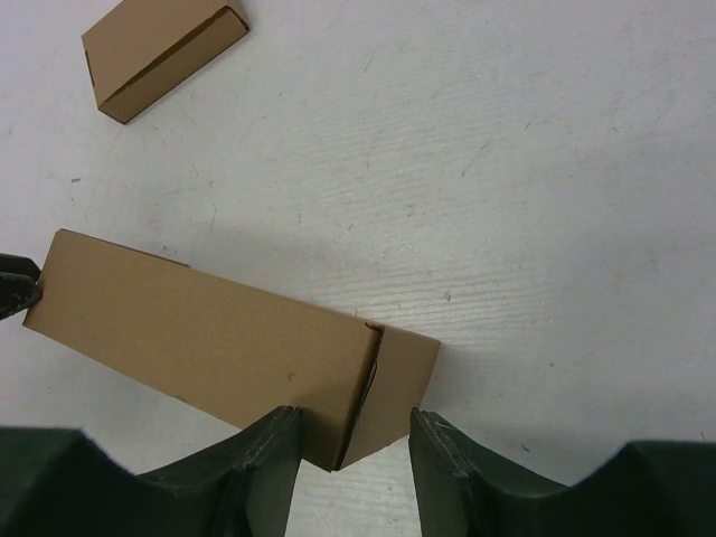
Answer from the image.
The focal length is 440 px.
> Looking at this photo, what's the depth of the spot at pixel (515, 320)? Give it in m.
Around 0.211 m.
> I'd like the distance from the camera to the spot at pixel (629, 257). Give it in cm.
Approximately 19.8 cm.
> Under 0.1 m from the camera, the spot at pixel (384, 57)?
No.
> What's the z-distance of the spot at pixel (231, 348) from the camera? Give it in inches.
Approximately 6.3 in.
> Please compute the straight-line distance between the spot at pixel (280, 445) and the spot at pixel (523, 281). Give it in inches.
I get 5.9 in.
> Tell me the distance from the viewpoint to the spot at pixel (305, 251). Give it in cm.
It's about 26.2 cm away.
